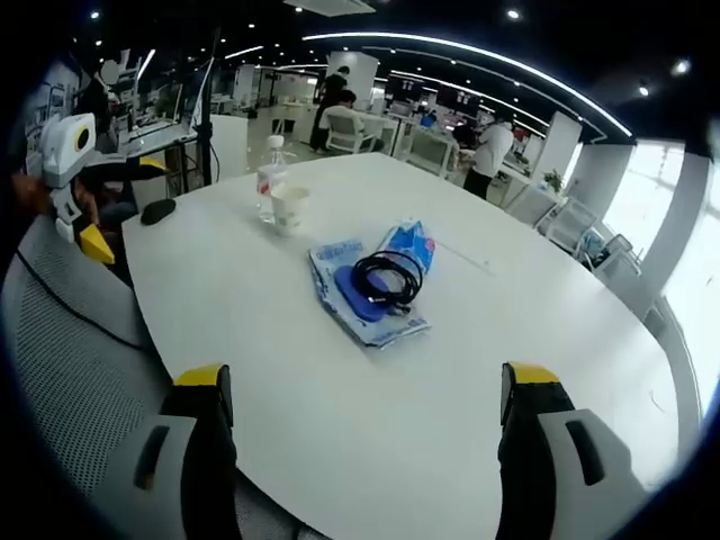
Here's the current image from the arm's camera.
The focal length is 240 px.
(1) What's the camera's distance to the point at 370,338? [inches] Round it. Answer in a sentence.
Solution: The camera is separated from the point at 370,338 by 12in.
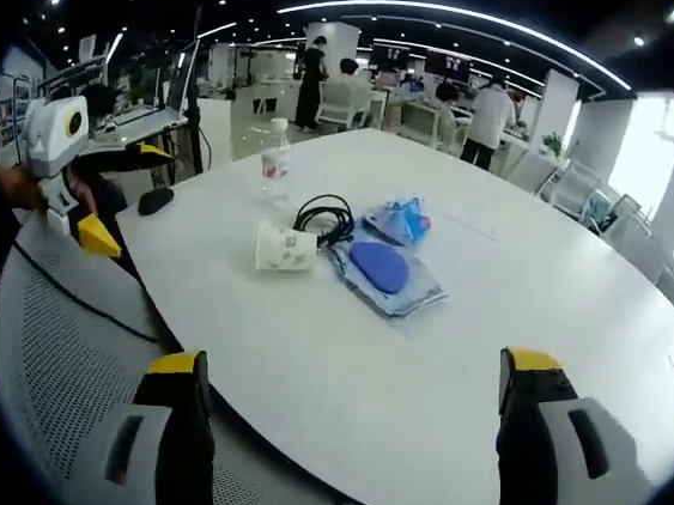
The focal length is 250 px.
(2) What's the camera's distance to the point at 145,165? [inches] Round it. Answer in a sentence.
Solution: The camera is separated from the point at 145,165 by 9in.
